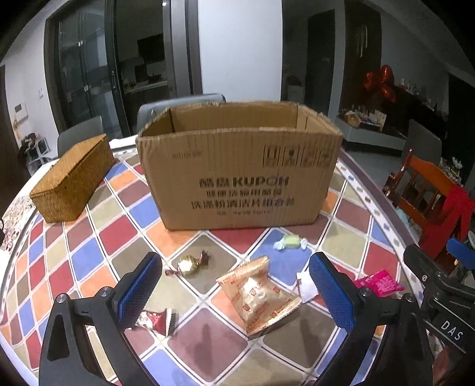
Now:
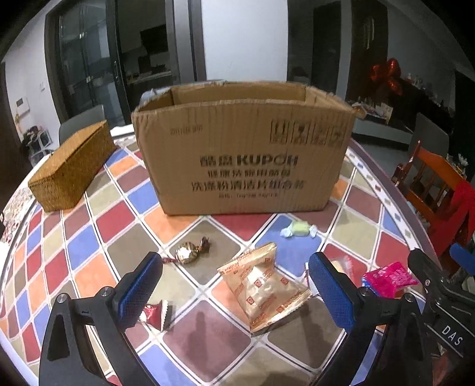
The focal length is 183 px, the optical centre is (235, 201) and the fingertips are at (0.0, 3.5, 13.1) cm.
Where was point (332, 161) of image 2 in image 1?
[321, 180]
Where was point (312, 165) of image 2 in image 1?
[302, 184]
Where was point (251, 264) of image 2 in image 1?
[247, 275]
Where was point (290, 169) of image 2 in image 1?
[282, 189]
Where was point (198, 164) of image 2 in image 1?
[198, 185]
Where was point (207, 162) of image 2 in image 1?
[206, 184]
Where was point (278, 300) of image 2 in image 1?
[271, 307]
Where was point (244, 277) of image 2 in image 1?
[241, 286]
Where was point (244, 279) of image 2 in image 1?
[240, 289]
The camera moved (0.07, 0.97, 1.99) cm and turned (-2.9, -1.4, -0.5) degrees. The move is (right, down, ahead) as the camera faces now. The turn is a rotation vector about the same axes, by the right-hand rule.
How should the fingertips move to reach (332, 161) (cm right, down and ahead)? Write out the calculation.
Match in image 1: (321, 180)
Lens distortion: too large to triangulate
Depth ≈ 17.8 cm
Right of the camera ≈ 10.8 cm
Down from the camera ≈ -4.4 cm
From the fingertips = (right, down, depth) - fingertips = (10.8, -4.4, 17.8) - (0.0, 3.5, 13.1) = (10.8, -7.9, 4.7) cm
Would closing now pinch that exact spot? no
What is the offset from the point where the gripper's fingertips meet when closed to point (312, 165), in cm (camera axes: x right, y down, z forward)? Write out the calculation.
Match in image 1: (302, 184)
Lens distortion: too large to triangulate
Depth ≈ 18.3 cm
Right of the camera ≈ 8.4 cm
Down from the camera ≈ -3.9 cm
From the fingertips = (right, down, depth) - fingertips = (8.4, -3.9, 18.3) - (0.0, 3.5, 13.1) = (8.4, -7.4, 5.2) cm
Would closing now pinch that exact spot? no
